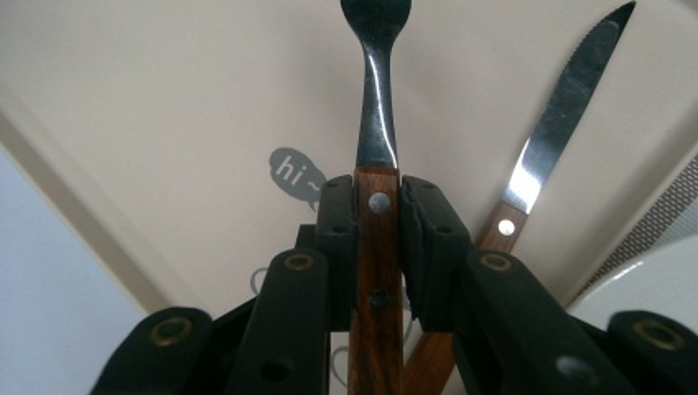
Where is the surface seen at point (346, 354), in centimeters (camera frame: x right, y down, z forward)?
(-0.1, 6.1, 13.8)

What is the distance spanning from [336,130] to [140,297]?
4.30 inches

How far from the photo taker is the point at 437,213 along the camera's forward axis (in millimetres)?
83

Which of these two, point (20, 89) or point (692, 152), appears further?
point (20, 89)

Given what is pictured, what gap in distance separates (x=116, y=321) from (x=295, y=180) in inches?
4.03

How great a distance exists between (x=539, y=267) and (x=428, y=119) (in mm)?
76

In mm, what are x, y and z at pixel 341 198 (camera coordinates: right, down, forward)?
(-2, 0, 89)

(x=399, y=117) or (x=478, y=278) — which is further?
(x=399, y=117)

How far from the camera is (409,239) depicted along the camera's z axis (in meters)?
0.088

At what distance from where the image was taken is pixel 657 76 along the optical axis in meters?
0.150

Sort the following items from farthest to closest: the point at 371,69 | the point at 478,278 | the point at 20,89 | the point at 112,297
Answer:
1. the point at 20,89
2. the point at 112,297
3. the point at 371,69
4. the point at 478,278

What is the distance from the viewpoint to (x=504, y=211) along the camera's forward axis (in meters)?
0.141

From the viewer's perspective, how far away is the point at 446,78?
0.526ft

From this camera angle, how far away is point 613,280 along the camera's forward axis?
109mm

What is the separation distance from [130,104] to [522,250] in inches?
7.56

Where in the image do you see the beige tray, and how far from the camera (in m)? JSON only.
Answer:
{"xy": [167, 99], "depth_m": 0.173}

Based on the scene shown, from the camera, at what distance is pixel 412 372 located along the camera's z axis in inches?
5.27

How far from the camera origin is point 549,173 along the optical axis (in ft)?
0.479
